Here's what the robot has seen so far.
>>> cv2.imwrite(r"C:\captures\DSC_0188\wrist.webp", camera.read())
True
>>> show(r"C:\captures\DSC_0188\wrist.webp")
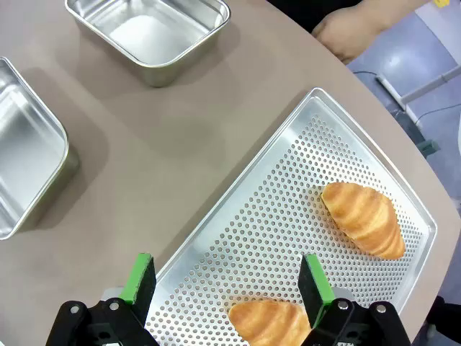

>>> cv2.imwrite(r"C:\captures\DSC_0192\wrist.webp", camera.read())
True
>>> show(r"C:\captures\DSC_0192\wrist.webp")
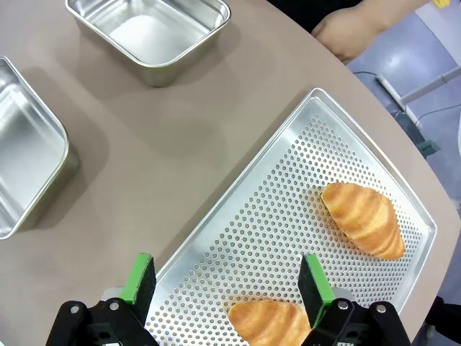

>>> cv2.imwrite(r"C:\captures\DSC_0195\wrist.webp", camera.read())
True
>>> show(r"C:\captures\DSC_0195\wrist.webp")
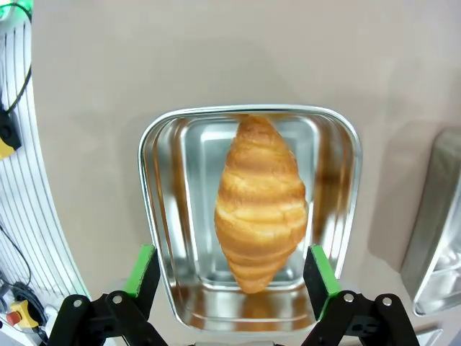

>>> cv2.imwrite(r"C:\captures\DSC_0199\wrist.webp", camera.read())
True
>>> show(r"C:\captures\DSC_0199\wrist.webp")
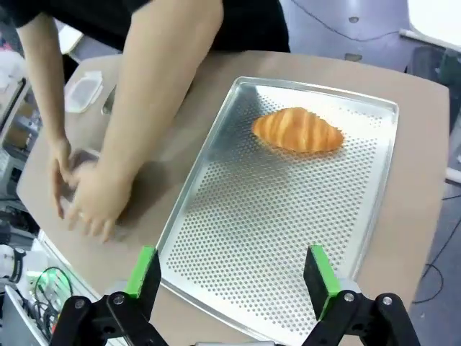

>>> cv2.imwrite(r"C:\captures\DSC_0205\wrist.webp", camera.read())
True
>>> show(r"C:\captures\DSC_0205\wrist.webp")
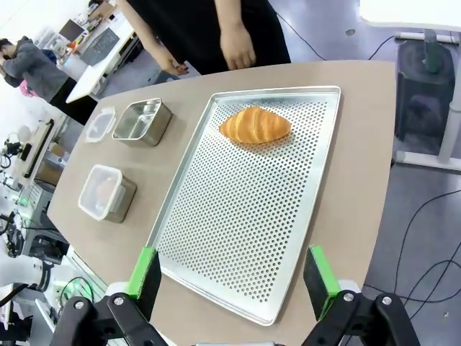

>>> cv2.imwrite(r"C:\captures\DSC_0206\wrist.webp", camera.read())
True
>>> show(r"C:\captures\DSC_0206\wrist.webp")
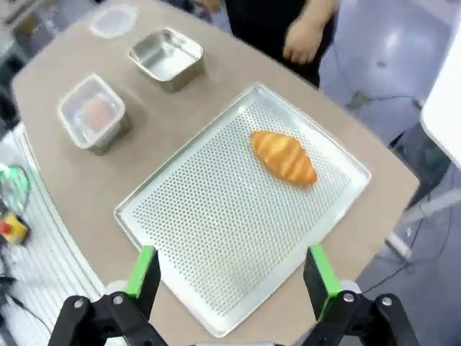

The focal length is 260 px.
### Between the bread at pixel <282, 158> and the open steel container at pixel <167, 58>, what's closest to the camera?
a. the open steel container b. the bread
b.

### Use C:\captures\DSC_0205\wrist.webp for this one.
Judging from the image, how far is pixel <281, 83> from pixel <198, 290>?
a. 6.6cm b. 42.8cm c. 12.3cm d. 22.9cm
b.

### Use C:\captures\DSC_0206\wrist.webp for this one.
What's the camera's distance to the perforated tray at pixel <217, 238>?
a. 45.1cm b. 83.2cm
a.

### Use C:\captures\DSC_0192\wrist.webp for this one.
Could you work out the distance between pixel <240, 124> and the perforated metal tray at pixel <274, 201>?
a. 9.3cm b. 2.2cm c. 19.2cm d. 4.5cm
a.

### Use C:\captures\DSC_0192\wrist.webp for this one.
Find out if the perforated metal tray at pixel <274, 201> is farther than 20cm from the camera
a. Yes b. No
a.

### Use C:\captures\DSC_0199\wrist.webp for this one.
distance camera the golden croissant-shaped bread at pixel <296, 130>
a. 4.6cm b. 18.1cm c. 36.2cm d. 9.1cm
c.

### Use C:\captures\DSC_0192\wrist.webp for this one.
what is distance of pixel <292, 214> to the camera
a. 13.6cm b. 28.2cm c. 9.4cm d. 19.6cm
b.

